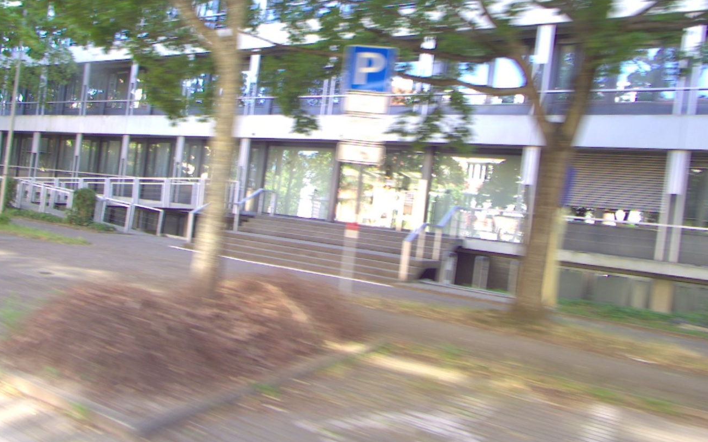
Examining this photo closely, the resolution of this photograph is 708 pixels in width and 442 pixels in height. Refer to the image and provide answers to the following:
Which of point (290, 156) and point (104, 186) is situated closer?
point (290, 156)

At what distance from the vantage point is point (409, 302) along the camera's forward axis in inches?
396

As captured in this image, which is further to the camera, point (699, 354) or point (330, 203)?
point (330, 203)

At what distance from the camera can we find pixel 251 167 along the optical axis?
23.3 m

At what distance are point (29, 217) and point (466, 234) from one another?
16.8 meters

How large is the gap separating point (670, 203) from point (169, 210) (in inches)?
708

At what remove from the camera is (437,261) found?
50.3 ft

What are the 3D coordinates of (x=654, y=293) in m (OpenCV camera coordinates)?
(8.48, 1.99, 15.64)

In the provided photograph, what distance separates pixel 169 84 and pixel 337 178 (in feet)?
36.7

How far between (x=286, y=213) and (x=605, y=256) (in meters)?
12.4

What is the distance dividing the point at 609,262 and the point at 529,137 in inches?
164

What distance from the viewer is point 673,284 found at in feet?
50.8

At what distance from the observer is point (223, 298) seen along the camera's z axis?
5.65m

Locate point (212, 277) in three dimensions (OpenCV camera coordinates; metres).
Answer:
(-1.48, 0.57, 5.53)

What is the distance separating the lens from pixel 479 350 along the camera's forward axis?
21.9 ft

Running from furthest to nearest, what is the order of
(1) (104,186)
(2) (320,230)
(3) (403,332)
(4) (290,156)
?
1. (1) (104,186)
2. (4) (290,156)
3. (2) (320,230)
4. (3) (403,332)

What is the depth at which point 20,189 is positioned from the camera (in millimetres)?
23185

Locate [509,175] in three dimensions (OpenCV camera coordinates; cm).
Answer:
(521, -143, 1836)

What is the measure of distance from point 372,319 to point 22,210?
2007cm

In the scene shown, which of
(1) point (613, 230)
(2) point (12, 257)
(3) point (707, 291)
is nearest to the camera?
(2) point (12, 257)

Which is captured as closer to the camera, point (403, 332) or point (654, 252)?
point (403, 332)

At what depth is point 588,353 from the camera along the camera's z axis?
7214 millimetres

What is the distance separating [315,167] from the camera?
871 inches
